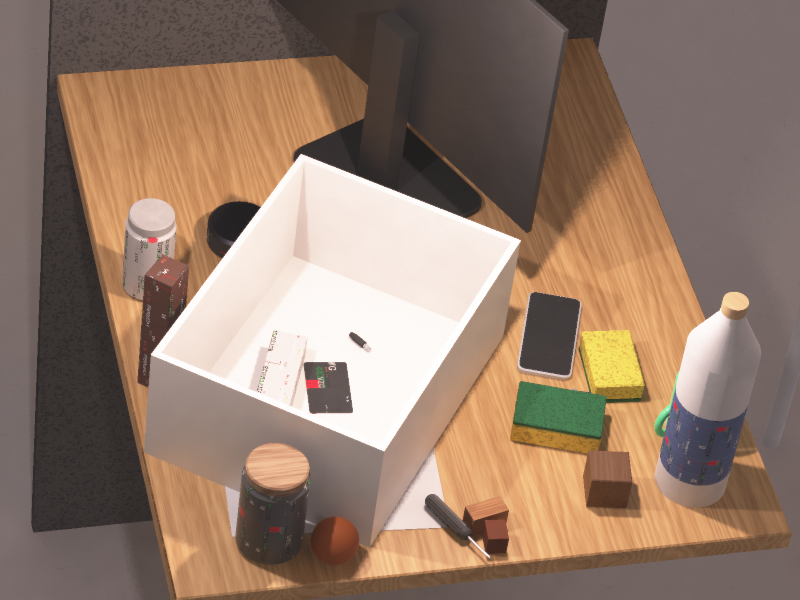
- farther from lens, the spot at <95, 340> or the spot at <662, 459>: The spot at <95, 340>.
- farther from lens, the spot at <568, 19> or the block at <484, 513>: The spot at <568, 19>.
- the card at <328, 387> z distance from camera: 12.9 ft.
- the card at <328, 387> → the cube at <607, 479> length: 1.2 ft.
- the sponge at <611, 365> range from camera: 13.0 ft.
